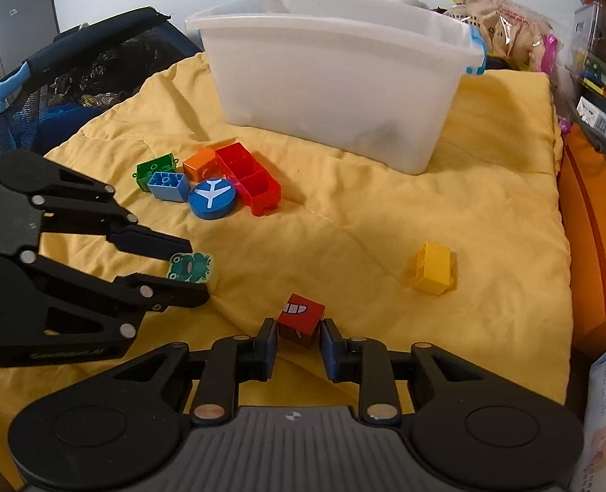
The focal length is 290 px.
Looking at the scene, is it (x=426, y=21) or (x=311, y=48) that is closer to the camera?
(x=311, y=48)

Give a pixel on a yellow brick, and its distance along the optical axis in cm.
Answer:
(434, 268), 17.9 cm

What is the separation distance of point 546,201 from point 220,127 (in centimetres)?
38.4

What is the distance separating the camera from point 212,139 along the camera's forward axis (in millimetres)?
302

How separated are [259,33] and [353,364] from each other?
0.260 meters

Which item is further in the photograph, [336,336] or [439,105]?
[439,105]

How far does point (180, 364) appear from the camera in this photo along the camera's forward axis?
78 millimetres

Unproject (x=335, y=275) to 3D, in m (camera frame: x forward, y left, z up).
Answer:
(0.193, -0.021, -0.019)

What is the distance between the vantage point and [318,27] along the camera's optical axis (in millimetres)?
178

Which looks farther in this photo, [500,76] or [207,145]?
[500,76]

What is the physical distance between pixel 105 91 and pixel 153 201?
3.090 ft

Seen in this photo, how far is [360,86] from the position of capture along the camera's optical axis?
221mm

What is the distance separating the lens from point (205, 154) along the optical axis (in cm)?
25.4

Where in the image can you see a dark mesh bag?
(64, 90)

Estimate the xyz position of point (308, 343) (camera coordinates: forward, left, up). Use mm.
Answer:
(148, -3, -51)

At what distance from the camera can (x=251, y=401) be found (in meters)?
0.140

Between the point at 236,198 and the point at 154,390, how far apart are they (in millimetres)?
189

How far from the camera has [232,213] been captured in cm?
22.9

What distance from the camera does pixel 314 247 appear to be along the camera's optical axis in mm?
206
